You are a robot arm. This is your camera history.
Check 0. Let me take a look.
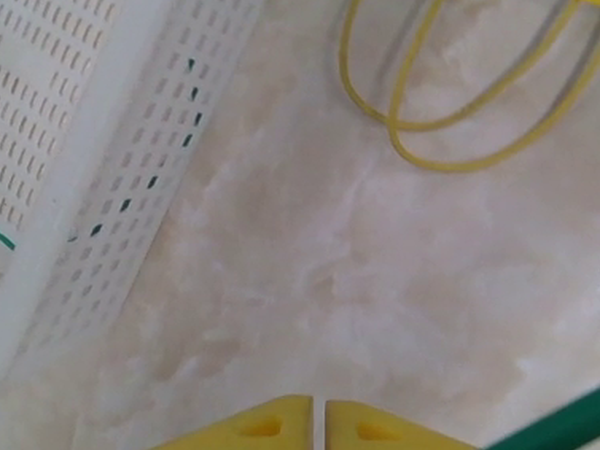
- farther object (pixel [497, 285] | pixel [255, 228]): Pixel [255, 228].
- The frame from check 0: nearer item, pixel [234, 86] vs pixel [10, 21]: Pixel [234, 86].
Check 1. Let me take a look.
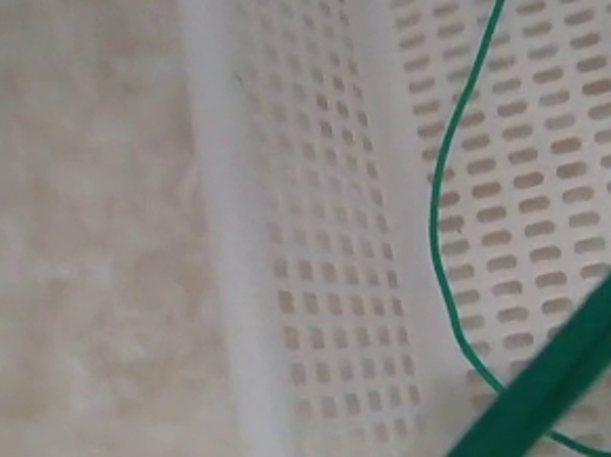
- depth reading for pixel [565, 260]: 30 cm.
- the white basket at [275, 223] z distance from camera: 26 cm.
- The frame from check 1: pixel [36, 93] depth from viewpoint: 40 cm.
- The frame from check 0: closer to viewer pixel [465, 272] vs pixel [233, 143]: Pixel [465, 272].
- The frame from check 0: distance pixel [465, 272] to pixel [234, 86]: 14 cm.
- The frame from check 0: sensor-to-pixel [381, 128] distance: 26 cm.
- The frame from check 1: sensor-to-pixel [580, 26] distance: 31 cm.
